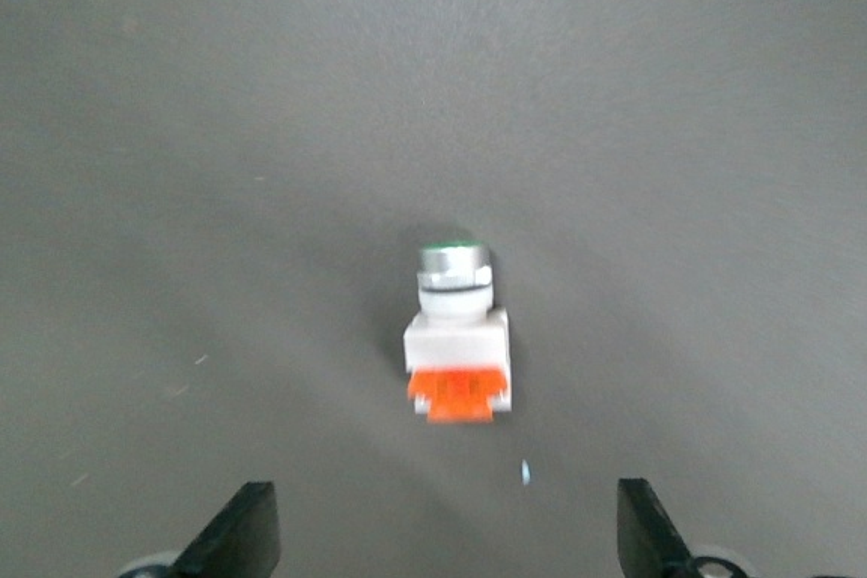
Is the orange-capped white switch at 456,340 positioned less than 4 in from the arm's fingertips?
yes
